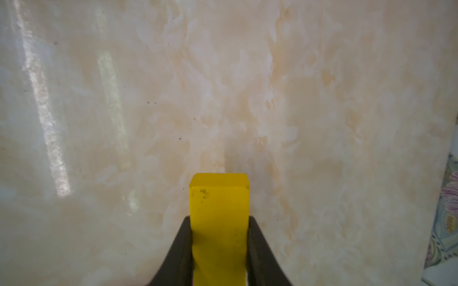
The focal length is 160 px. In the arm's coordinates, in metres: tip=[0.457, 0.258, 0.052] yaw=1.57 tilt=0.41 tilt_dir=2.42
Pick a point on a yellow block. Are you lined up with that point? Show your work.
Yellow block: at (219, 197)
Where the gripper would land: (225, 229)
Error right in the image ≈ -0.007 m
Error up in the image ≈ 0.029 m
Image right, in the arm's axes = (cos(yaw), sin(yaw)) = (cos(1.57), sin(1.57)) = (0.001, 1.000)
Image up, in the arm's axes = (-sin(yaw), cos(yaw)) = (-1.000, 0.001)
Move = error right × image right + error up × image up = -0.007 × (0.001, 1.000) + 0.029 × (-1.000, 0.001) = (-0.029, -0.007) m
Goal = tip + move = (0.457, 0.258) + (-0.029, -0.007) = (0.428, 0.251) m
Length of the move = √((-0.029)² + (-0.007)²) = 0.030 m
Lined up (within 0.02 m)? 0.030 ≥ 0.02, so no
